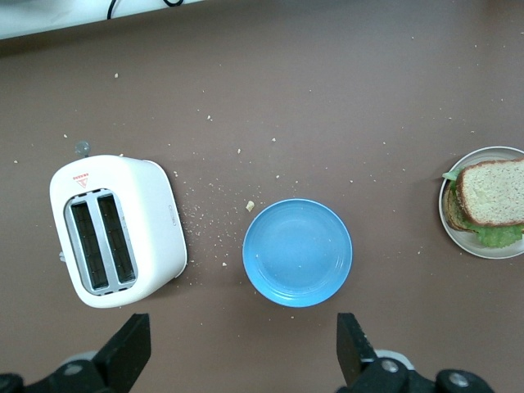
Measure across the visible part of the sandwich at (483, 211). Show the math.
Real size ~ 14.3 cm
Edges: (483, 161), (483, 244)
Size in pixels = 244 - 161 = 83 px
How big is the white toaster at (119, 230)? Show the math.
Real size ~ 21.3 cm
Edges: (100, 155), (137, 300)
Size in pixels = sqrt((137 - 100)**2 + (300 - 155)**2) = 150 px
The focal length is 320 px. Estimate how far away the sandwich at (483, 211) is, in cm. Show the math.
Distance = focal length * real size / size in pixels = 320 * 14.3 / 83 = 55.1 cm
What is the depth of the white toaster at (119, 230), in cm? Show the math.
Distance = focal length * real size / size in pixels = 320 * 21.3 / 150 = 45.4 cm
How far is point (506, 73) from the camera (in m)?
0.566
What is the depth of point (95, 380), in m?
0.097
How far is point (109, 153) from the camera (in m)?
0.613
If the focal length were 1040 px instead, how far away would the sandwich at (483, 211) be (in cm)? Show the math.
Distance = focal length * real size / size in pixels = 1040 * 14.3 / 83 = 179.2 cm
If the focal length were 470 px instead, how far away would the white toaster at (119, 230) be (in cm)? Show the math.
Distance = focal length * real size / size in pixels = 470 * 21.3 / 150 = 66.7 cm
